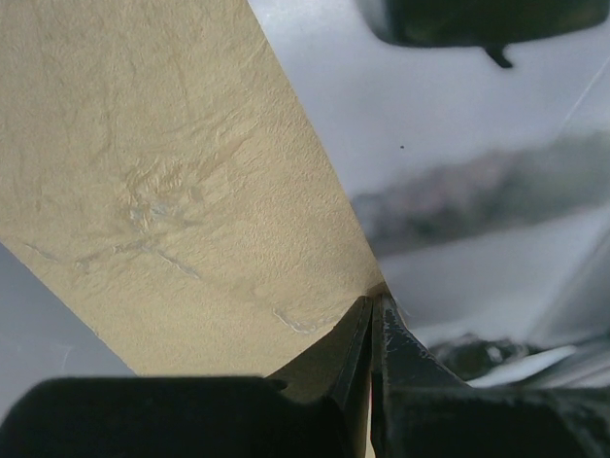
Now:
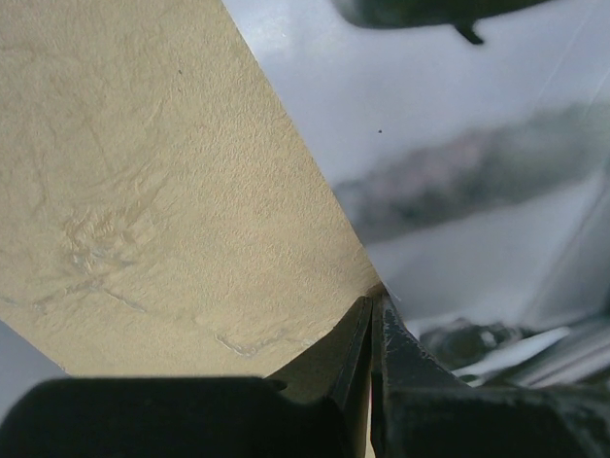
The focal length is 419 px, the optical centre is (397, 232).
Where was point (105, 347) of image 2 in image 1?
[147, 314]
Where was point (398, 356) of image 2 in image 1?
on the gripper
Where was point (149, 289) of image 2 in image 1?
[208, 253]
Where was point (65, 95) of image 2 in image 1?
[155, 25]
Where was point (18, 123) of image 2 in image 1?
[95, 54]
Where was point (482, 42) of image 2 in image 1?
moved
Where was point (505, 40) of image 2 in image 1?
moved
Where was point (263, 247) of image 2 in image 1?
[350, 215]
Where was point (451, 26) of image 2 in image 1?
moved
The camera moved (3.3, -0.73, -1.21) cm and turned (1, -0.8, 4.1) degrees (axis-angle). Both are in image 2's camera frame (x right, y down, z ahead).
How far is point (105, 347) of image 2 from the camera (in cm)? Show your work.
Same point in image 1: (147, 314)
Lens distortion: small
Without the rotation = (147, 314) rotated by (-1, 0.8, -4.1) degrees = (161, 338)
Disparity in x = 161 - 105 = 56 px
Pixels from centre = 161 - 397 = -236 px
Depth = (focal length * move right - pixels from centre * move ahead) / disparity = (419 * 3.3 - (-236) * (-1.21)) / 56 = (1382.7 - 285.56) / 56 = 1097.14 / 56 = 19.6 cm
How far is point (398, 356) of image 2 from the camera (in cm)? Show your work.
Same point in image 1: it moves with the camera, so can't triangulate
Depth ≈ 8.8 cm
